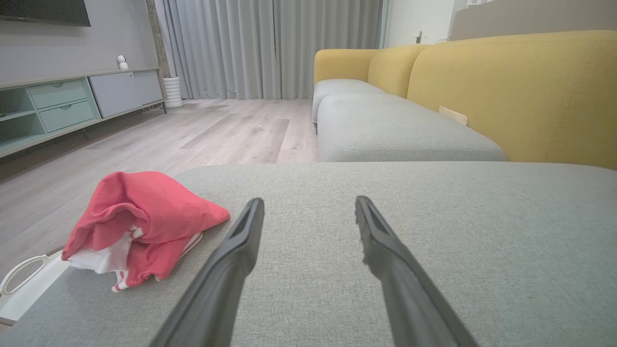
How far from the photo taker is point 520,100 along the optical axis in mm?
713

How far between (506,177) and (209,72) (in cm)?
406.6

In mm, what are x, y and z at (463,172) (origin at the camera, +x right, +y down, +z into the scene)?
(294, -21, 440)

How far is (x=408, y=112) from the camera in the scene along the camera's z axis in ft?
3.319

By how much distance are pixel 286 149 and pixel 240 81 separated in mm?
2542

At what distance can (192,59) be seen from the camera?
3493mm

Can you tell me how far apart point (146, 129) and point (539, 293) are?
106.20 inches

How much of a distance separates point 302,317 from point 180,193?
18.3cm

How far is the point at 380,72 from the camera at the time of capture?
2191 millimetres

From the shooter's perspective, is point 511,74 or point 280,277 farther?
point 511,74

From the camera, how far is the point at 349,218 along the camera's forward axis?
31.9cm

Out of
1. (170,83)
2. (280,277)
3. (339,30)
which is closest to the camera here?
(280,277)

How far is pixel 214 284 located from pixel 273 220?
10.06 inches

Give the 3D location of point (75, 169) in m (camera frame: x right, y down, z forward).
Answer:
(-1.426, -0.084, 1.379)

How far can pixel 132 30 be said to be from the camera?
8.541 ft

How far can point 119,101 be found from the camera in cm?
202.3

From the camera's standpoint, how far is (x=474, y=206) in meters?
0.335

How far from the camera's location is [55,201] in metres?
1.063

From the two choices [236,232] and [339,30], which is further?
[339,30]

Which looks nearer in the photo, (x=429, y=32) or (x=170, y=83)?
(x=429, y=32)

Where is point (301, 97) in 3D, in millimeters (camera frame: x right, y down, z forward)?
(-103, -1388, 3762)

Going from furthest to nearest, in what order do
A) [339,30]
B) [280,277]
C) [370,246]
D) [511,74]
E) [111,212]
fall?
[339,30] → [511,74] → [280,277] → [111,212] → [370,246]

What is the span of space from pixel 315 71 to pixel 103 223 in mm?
2980
